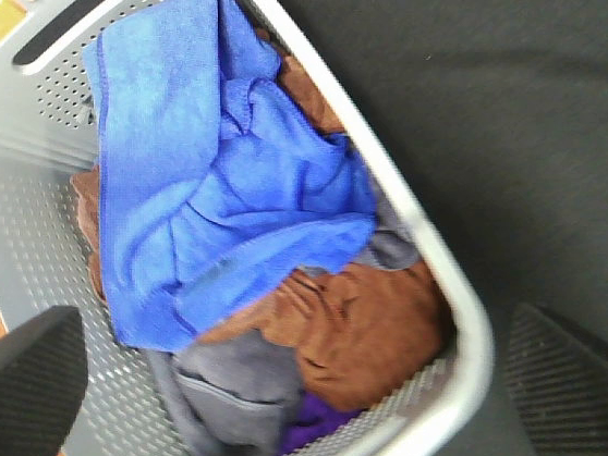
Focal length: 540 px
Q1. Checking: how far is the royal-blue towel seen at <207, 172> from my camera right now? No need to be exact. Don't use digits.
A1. sixteen inches

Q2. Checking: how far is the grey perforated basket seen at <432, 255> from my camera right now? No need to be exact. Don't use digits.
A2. ten inches

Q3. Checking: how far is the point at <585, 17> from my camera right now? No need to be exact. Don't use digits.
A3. sixteen inches

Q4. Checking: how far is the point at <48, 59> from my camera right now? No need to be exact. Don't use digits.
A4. sixteen inches

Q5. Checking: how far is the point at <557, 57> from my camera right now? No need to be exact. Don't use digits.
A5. seventeen inches

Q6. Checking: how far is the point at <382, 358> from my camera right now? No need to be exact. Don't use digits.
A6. sixteen inches

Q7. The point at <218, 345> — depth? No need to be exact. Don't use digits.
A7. seventeen inches

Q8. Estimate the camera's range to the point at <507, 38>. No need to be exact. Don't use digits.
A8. seventeen inches

